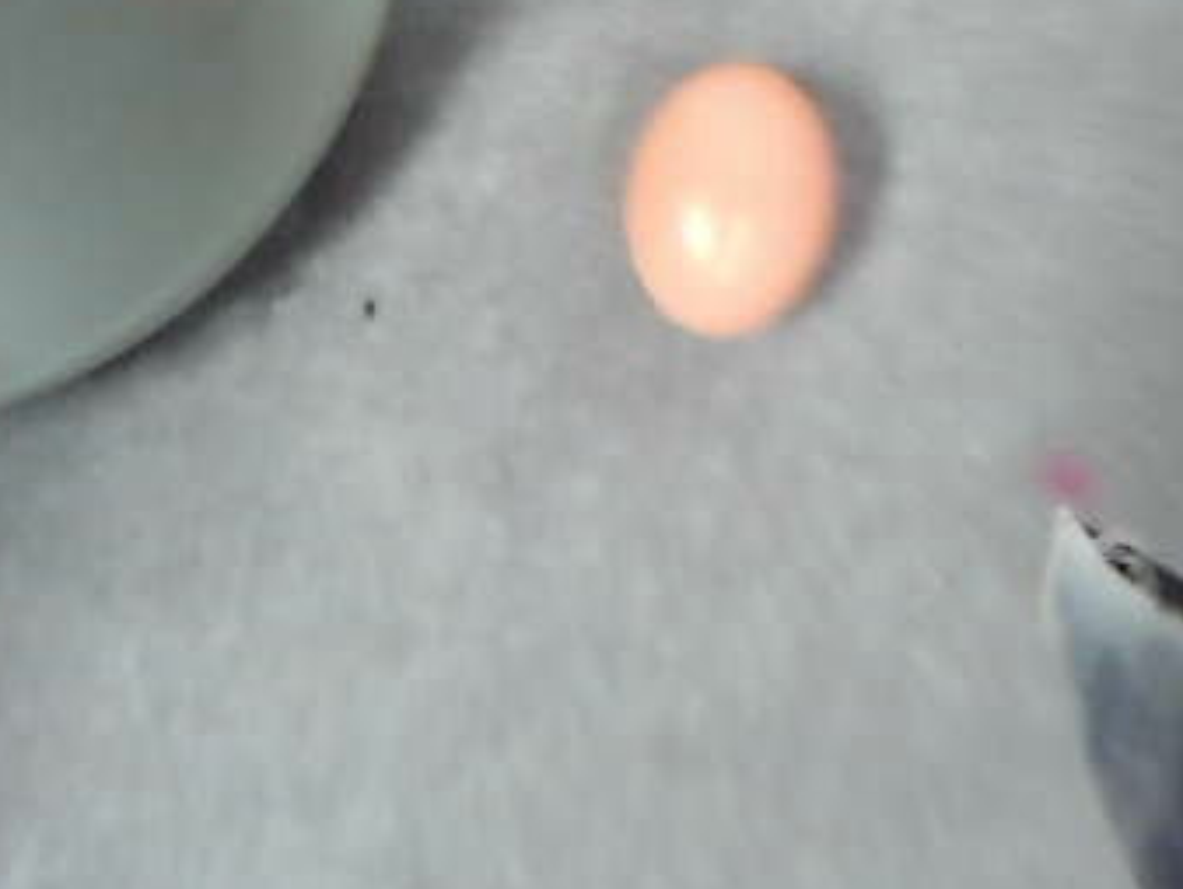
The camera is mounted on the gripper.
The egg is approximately 45 millimeters in width.
